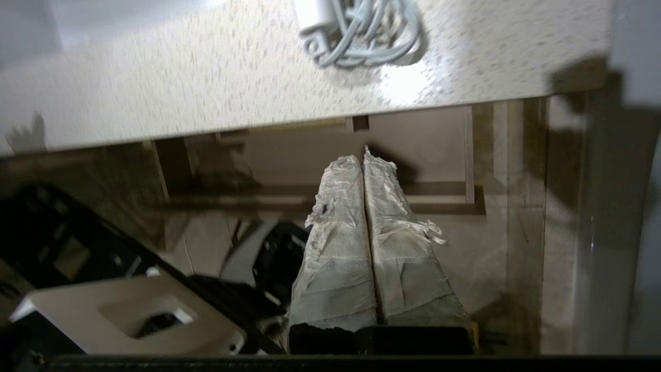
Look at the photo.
Which one is more distant from the lens: the spot at (340, 106) or the spot at (463, 180)? Tell me briefly.
The spot at (463, 180), by depth.
How distant is the spot at (616, 104) from the spot at (340, 106) (inches)? A rough figure will do. Tell me briefly.
Roughly 15 inches.
What is the distance between the camera and the spot at (645, 96) (inches)? A rough figure will do. Tell me briefly.
About 16 inches.
How much farther from the viewer is the spot at (158, 99) than the spot at (543, 16) (inches)? A rough figure will do. Tell me briefly.
About 7 inches.
what is distance of the spot at (616, 104) to the camera
Measure in inches. A rough figure will do. Answer in a sentence.
I'd estimate 17 inches.
Depth to the spot at (402, 63), please. Measure in inches. A rough figure will do. Tell me briefly.
12 inches.
